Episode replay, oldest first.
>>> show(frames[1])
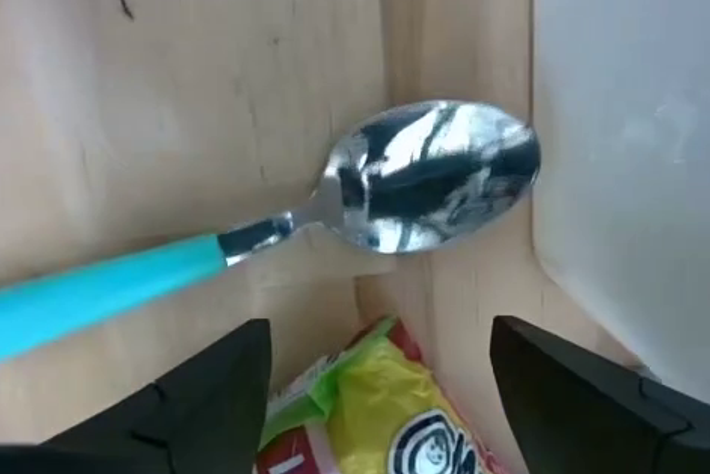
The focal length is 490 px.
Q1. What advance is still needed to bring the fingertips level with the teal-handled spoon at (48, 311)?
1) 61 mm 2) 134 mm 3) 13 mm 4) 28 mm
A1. 3)

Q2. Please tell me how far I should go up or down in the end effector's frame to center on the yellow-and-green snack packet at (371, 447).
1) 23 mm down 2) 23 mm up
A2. 1)

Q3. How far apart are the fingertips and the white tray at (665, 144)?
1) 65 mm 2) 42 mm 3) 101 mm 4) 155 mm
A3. 1)

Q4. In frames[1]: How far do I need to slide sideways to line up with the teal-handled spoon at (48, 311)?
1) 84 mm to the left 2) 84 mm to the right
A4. 1)

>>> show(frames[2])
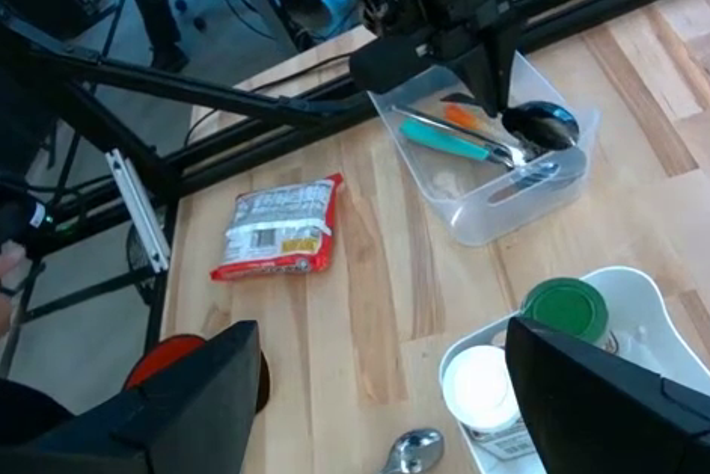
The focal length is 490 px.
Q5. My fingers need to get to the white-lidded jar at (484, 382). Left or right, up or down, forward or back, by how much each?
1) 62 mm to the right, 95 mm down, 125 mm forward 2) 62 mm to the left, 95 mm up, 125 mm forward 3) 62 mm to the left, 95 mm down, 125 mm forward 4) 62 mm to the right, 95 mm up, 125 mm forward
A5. 1)

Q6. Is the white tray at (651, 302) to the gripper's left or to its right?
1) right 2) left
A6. 1)

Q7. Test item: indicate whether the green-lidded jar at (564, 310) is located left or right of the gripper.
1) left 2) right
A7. 2)

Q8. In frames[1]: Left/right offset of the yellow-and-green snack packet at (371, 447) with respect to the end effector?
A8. 5 mm to the left.

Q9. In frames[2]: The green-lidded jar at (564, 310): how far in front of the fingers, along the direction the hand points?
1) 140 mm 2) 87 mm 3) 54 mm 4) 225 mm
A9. 1)

